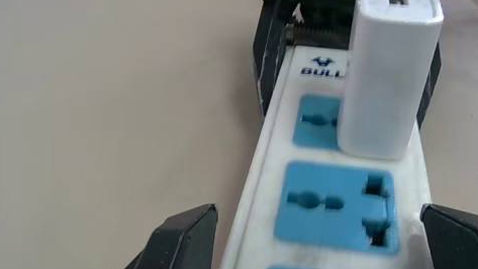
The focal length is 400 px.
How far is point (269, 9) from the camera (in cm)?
19.8
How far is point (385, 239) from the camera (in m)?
0.111
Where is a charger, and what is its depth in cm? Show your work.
Pixel: (392, 75)
Opposite edges: (349, 62), (428, 73)
Size in pixels = √((428 − 349)² + (73 − 62)²) = 80 px
Physical size ≈ 2.3 cm
Depth = focal length × physical size / size in pixels = 400 × 2.3 / 80 = 11.5 cm
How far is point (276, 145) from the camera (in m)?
0.140
